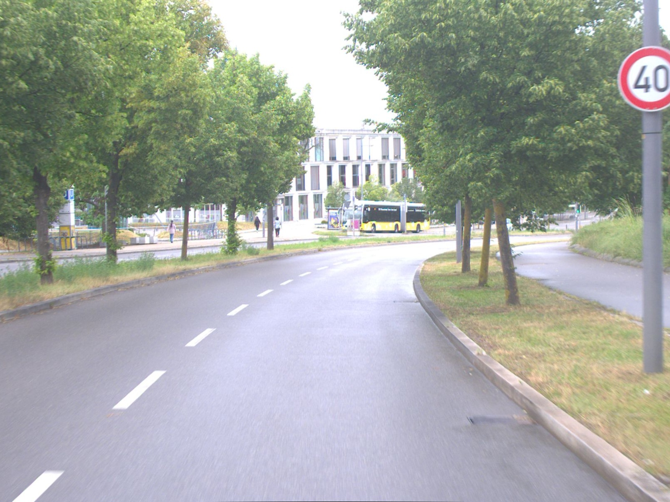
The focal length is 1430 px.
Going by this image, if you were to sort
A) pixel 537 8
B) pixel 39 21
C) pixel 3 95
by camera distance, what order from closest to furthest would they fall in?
pixel 537 8 < pixel 3 95 < pixel 39 21

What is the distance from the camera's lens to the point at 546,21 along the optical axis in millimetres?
20653

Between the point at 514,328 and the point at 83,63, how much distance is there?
27.0 feet

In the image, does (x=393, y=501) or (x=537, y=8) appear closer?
(x=393, y=501)

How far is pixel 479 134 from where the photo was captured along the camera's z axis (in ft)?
76.8

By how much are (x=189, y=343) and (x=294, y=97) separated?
39.7 m

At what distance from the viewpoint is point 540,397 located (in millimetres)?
11960

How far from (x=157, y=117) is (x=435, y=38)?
659 inches

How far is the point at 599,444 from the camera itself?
30.7ft

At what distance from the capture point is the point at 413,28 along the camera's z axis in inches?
845

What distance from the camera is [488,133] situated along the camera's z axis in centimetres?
2221

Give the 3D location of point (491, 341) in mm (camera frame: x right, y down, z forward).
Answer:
(1982, 1145, 18172)

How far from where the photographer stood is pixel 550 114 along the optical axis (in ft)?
70.2

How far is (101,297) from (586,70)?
1110 cm

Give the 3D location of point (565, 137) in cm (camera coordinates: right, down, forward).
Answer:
(343, -168, 2136)

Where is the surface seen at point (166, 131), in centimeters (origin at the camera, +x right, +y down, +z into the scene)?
(-431, -305, 3673)

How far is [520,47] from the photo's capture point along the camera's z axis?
70.5ft

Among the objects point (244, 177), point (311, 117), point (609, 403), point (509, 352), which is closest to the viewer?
point (609, 403)

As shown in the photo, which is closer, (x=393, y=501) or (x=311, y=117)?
(x=393, y=501)

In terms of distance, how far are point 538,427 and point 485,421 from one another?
54 cm

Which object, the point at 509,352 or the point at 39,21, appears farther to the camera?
the point at 39,21

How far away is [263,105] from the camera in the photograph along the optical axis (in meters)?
49.0

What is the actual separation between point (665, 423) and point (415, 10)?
12.0 meters
